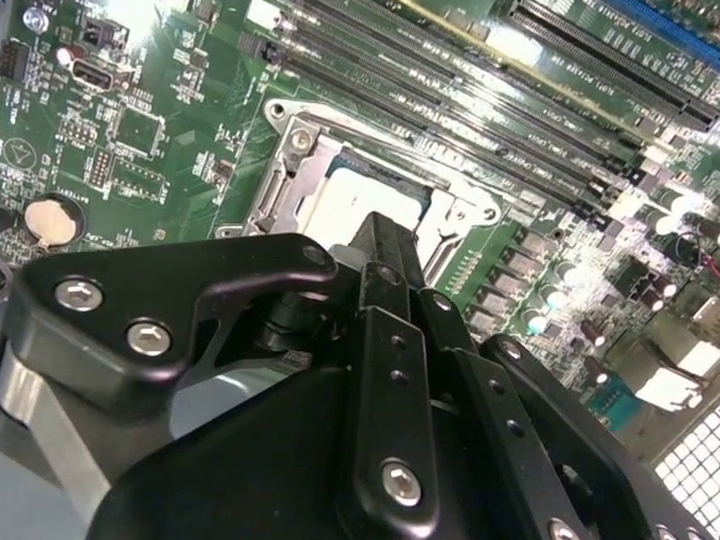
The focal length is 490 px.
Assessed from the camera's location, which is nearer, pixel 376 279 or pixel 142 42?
pixel 376 279

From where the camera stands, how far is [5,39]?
0.180m

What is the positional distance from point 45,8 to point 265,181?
96mm

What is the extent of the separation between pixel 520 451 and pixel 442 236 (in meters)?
0.132

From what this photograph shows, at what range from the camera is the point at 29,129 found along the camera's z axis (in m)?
0.186

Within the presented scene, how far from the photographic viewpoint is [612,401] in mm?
246

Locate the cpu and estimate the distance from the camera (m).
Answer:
(363,198), 0.194 m

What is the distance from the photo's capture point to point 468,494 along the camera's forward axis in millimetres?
77

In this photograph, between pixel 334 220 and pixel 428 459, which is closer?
pixel 428 459

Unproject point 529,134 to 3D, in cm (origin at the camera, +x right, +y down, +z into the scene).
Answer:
(6.5, -5.2, 19.1)

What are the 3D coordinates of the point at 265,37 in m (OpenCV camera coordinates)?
(-0.032, -0.077, 0.162)

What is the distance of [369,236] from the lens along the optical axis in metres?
0.148

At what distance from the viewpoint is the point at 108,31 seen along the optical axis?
17.1 centimetres

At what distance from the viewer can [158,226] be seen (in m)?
0.205

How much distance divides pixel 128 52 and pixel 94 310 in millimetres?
142

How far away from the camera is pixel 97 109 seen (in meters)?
0.183

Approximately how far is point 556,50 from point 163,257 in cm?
16.0

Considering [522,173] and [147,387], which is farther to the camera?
[522,173]
